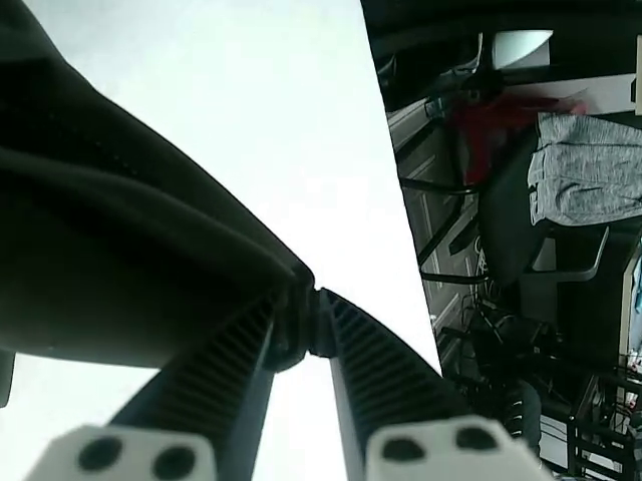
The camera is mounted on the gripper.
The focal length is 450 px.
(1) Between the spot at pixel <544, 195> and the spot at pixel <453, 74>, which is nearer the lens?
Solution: the spot at pixel <453, 74>
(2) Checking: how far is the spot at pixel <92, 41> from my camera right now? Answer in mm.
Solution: 219 millimetres
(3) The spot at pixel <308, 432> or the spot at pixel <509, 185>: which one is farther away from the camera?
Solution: the spot at pixel <509, 185>
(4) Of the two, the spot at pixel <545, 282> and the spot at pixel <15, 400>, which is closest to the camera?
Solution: the spot at pixel <15, 400>
